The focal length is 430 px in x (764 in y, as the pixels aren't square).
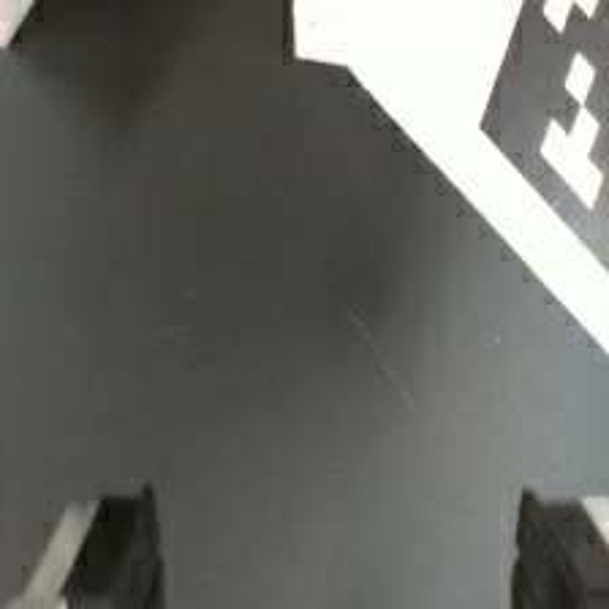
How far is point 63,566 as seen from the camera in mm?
69

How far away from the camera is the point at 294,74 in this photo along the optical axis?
0.398ft

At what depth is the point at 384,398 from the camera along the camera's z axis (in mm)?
131

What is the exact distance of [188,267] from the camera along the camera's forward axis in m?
0.126

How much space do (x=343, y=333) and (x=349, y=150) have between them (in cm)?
3.0

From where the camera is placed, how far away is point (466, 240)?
0.415 feet

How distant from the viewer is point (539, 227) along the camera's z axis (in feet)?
0.415

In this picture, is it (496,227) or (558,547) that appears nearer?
(558,547)

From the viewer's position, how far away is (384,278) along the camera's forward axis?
127 mm

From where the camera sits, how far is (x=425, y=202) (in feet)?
0.411

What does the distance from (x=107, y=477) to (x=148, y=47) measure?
0.073 meters

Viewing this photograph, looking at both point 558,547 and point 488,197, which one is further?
point 488,197

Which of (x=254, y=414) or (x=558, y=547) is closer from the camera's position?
(x=558, y=547)

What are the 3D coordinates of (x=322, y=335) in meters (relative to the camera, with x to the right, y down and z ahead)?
(0.004, 0.006, 0.128)

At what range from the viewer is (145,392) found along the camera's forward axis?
129 millimetres

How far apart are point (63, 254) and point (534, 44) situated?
138mm

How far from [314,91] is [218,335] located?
4.9 cm

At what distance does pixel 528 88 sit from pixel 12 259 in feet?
0.495

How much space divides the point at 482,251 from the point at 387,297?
0.029 meters

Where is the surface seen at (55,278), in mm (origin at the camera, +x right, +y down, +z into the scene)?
(-74, -3, 125)

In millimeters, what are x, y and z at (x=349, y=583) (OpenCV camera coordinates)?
(13, 51, 136)
